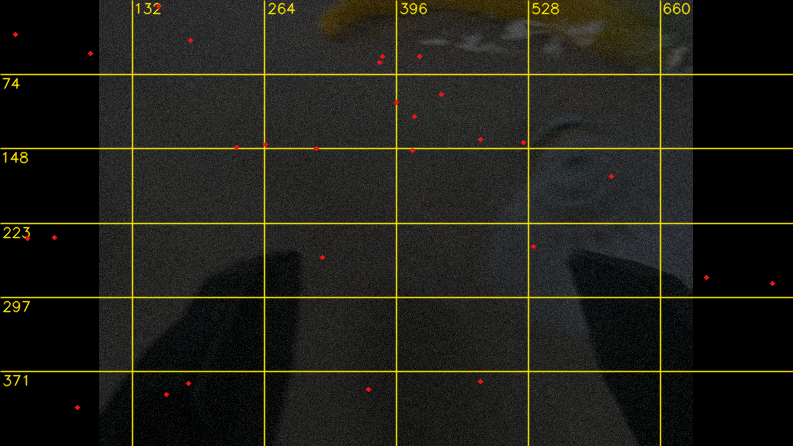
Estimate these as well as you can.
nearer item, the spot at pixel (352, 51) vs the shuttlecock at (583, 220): The shuttlecock at (583, 220)
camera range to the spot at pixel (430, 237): 0.135 metres
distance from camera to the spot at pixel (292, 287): 0.090 metres
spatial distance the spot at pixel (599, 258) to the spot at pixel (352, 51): 0.180 metres
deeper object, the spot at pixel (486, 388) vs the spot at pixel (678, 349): The spot at pixel (486, 388)
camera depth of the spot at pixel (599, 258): 0.090 metres
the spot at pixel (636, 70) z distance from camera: 0.201 metres
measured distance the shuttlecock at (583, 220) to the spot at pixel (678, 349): 0.077 metres
